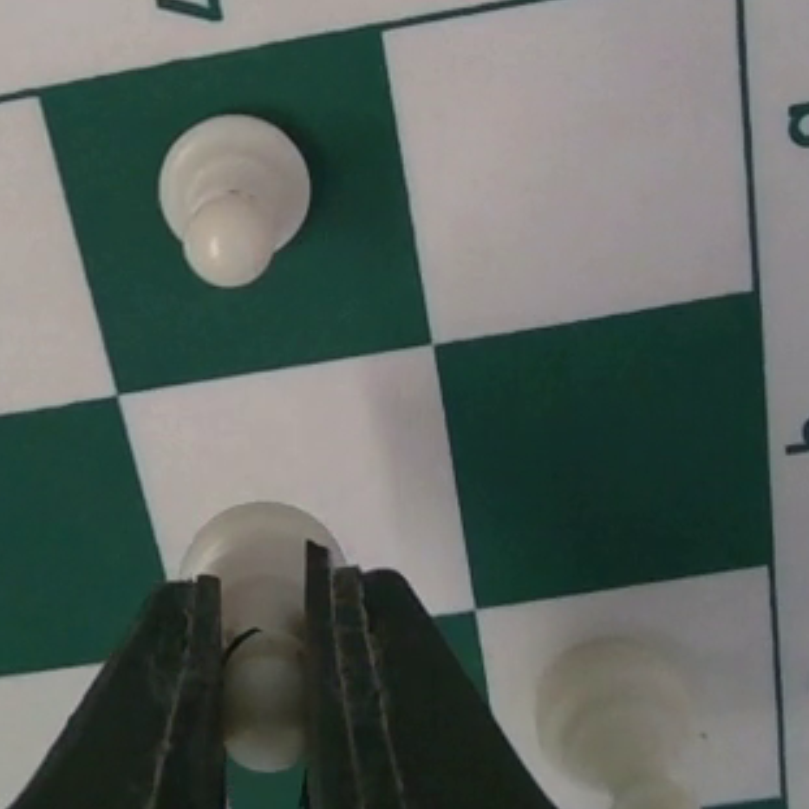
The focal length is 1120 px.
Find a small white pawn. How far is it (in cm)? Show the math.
Location: (610, 685)
Edge pixels: (557, 762), (689, 742)
Apparent size = sqrt((689 - 557)^2 + (762 - 742)^2) = 134 px
True size: about 1.6 cm
Distance = focal length * true size / apparent size = 1120 * 1.6 / 134 = 13.4 cm
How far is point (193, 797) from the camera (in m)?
0.071
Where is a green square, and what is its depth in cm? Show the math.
Location: (326, 308)
Edge pixels: (79, 240), (404, 184)
Apparent size = sqrt((404 - 79)^2 + (240 - 184)^2) = 330 px
True size: about 3.6 cm
Distance = focal length * true size / apparent size = 1120 * 3.6 / 330 = 12.2 cm
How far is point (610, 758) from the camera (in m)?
0.135
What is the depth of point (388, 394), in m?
0.130
